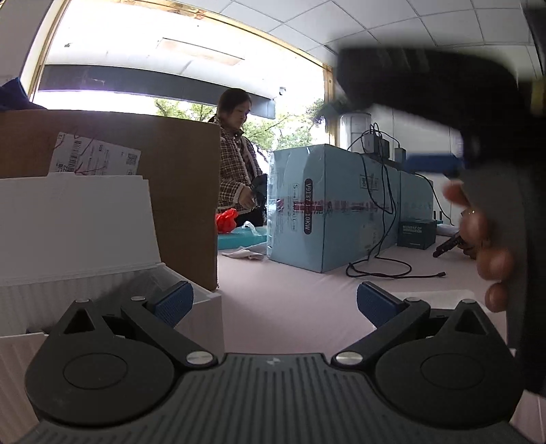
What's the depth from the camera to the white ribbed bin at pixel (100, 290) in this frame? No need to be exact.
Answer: 8 inches
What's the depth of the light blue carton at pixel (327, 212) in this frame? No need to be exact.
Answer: 22 inches
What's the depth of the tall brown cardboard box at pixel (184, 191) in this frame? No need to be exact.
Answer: 15 inches
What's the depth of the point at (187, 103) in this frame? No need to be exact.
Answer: 139 inches
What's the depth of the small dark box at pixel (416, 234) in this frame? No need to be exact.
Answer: 33 inches
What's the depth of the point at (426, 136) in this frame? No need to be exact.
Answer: 93 inches
